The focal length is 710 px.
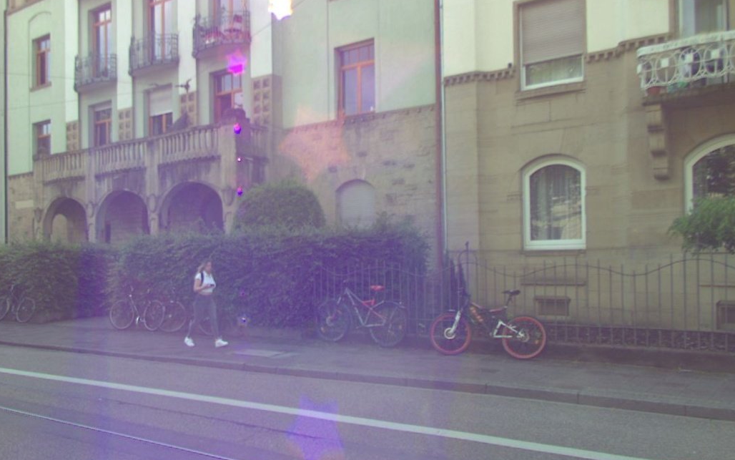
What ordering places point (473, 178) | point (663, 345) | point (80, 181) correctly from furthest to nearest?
point (80, 181)
point (473, 178)
point (663, 345)

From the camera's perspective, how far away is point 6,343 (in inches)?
538

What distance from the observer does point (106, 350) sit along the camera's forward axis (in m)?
12.3

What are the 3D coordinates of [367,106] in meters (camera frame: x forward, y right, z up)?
(22.73, -0.07, 3.75)

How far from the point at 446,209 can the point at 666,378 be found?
9.16 metres

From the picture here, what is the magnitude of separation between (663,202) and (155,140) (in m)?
13.4

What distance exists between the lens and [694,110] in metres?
15.4

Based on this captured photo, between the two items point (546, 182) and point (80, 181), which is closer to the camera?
point (546, 182)

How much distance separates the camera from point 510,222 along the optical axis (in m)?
17.6

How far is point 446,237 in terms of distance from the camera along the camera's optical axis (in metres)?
18.1

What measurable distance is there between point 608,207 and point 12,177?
76.2 ft

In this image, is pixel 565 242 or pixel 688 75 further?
pixel 565 242

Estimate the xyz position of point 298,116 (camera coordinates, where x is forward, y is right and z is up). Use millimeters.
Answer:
(20632, -2018, 3173)

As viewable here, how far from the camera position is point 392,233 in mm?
15407

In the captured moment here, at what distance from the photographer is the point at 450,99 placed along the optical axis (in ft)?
59.3

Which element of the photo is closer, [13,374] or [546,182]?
[13,374]

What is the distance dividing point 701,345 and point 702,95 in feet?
19.4

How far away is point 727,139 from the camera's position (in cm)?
1538

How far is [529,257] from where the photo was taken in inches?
681

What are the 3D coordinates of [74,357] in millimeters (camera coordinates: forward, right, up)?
(11862, -5144, -2190)

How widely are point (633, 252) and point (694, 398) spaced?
8062 mm

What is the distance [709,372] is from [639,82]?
7.80 metres

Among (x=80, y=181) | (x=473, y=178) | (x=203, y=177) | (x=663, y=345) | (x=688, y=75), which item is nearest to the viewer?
(x=663, y=345)
